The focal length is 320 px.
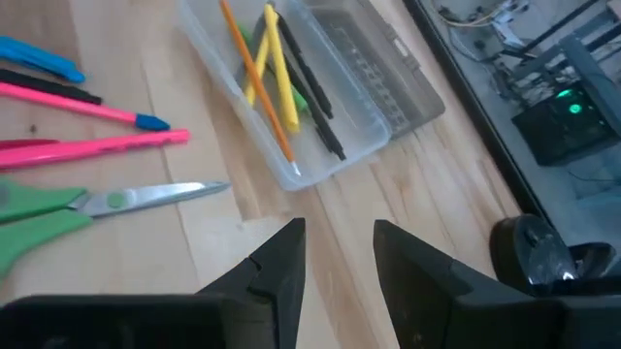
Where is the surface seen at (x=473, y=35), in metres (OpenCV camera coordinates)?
(1.444, -1.270, 2.803)

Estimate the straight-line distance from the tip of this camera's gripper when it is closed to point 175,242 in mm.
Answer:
159

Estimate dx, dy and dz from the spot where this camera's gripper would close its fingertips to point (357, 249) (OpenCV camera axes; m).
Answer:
(0.032, 0.049, 0.184)

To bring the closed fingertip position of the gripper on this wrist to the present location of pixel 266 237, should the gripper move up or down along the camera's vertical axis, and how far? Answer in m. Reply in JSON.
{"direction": "down", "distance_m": 0.030}

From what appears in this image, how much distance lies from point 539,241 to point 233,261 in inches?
14.52

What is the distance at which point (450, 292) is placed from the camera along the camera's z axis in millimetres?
60

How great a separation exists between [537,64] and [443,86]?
2.829 metres

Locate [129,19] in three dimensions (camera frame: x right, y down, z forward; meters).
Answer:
(-0.165, -0.142, 0.282)

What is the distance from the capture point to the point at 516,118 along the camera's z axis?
8.055 feet

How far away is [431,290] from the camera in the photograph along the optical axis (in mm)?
67

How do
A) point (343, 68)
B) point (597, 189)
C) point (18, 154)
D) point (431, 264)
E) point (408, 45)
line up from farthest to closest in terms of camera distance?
point (597, 189)
point (408, 45)
point (343, 68)
point (18, 154)
point (431, 264)

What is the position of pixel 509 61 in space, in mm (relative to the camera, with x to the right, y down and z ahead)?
(1771, -1033, 2795)

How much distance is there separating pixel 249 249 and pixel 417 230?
18.7 cm

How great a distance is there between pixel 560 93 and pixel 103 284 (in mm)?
2893

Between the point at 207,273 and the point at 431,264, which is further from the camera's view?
the point at 207,273

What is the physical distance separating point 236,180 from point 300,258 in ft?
0.629

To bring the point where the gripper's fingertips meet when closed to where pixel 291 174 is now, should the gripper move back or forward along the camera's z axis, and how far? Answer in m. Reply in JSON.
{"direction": "forward", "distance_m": 0.146}

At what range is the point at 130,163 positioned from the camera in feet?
0.759

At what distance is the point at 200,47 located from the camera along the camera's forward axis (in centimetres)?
28.9

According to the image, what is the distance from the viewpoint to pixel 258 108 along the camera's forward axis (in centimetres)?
30.3

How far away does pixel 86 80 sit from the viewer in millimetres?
242

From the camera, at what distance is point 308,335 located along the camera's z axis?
0.239 meters

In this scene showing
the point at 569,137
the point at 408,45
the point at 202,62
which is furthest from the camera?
the point at 569,137

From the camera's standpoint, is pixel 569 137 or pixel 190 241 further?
pixel 569 137

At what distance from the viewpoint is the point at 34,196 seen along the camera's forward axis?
19.0cm

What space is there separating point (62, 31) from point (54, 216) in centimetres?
15.8

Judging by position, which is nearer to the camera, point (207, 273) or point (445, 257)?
point (445, 257)
